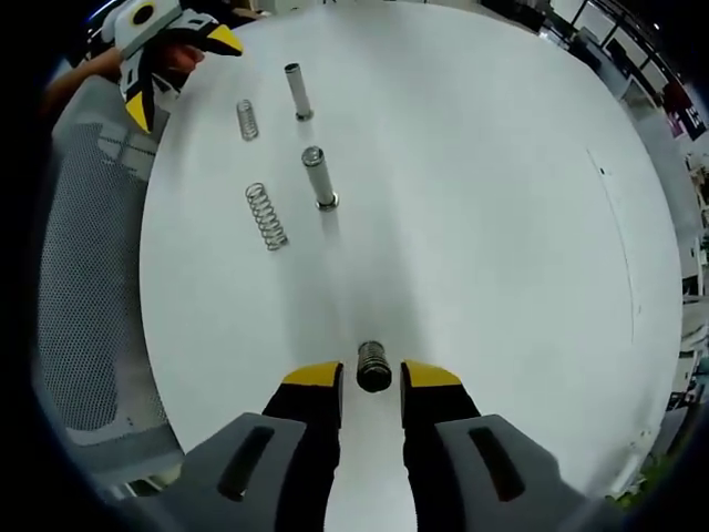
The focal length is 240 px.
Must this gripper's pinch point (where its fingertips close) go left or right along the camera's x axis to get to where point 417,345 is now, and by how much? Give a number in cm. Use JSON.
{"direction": "right", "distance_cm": 3.1}

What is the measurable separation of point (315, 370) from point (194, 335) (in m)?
0.122

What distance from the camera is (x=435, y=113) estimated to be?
184 mm

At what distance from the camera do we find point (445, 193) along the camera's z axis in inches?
6.56

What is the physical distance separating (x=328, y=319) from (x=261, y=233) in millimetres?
78

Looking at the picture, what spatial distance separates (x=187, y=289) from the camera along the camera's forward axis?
0.151m

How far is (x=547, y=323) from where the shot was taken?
5.84 inches

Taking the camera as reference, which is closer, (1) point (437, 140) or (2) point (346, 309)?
(2) point (346, 309)

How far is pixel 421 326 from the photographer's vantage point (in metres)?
0.148

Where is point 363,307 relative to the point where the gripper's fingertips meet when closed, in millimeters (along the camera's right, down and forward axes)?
(-4, -34, 25)

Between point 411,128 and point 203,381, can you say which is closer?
point 203,381

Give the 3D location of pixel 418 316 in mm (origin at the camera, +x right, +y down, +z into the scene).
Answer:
(36, 35, 149)

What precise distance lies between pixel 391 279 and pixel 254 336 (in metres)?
0.103

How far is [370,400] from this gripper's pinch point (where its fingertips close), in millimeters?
32

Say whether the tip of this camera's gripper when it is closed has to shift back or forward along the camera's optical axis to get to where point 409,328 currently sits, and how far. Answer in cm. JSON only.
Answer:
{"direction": "forward", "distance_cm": 2.2}

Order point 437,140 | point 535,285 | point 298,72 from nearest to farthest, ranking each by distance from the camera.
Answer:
point 298,72 < point 535,285 < point 437,140

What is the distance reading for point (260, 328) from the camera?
0.480 feet

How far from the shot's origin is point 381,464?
0.127 meters

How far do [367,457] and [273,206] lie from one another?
0.200m

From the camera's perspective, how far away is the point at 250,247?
15.7 cm

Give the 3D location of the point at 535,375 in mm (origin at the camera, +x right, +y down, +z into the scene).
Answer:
(143, 93, 140)

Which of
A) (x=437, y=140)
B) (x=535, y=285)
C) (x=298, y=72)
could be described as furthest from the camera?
(x=437, y=140)

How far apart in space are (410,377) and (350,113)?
0.681 feet

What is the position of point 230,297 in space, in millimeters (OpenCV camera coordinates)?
(-96, 24, 150)

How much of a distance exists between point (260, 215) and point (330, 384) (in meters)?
0.130

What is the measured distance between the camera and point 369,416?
0.445 ft

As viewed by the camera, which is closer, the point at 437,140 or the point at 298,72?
the point at 298,72
